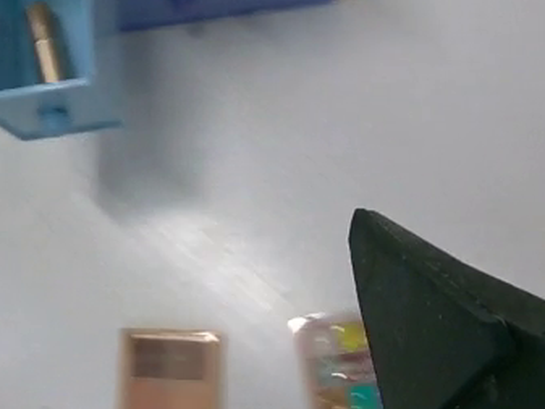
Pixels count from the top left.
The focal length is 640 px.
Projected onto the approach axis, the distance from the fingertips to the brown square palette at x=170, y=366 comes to 7.9 centimeters.
